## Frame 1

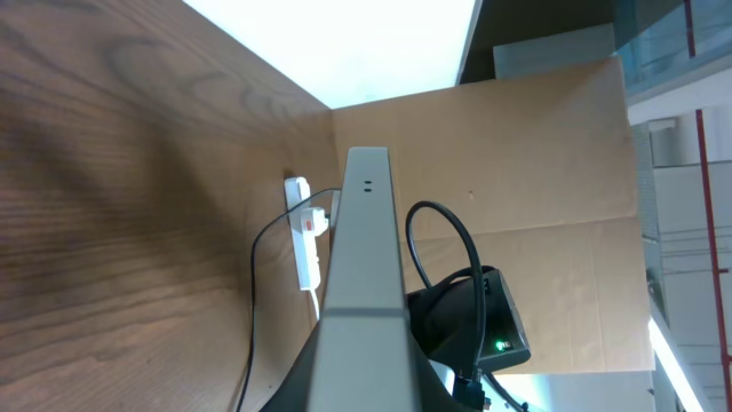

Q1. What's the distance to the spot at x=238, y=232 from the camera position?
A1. 0.502 m

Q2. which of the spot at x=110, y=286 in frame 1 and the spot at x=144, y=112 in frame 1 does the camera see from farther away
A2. the spot at x=144, y=112 in frame 1

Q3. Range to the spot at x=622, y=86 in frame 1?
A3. 0.935 m

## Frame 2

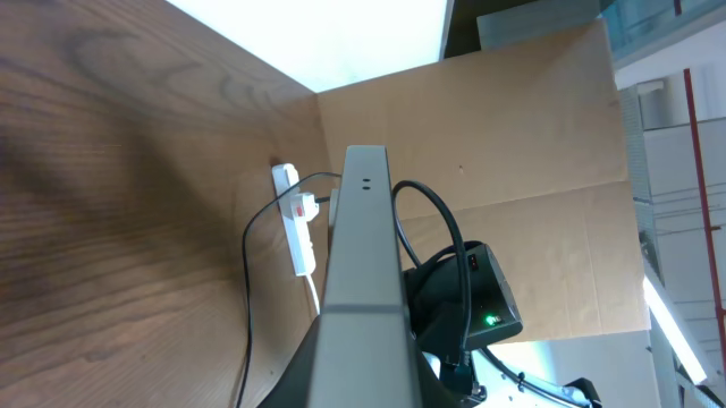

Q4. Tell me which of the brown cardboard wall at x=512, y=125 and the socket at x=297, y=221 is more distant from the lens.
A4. the brown cardboard wall

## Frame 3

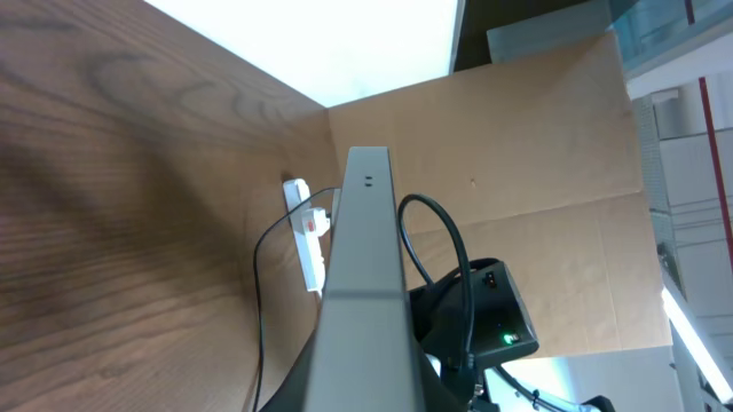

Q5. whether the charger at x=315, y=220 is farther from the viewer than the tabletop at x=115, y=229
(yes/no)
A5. yes

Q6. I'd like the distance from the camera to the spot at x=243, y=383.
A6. 0.444 m

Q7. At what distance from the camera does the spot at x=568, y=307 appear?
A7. 0.988 m

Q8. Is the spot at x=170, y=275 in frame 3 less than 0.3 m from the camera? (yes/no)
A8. no

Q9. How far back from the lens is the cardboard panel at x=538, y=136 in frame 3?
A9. 0.975 m

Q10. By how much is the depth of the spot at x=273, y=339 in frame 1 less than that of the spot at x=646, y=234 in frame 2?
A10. 2.174 m

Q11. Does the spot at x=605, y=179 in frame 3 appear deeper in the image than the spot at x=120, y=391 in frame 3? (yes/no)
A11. yes

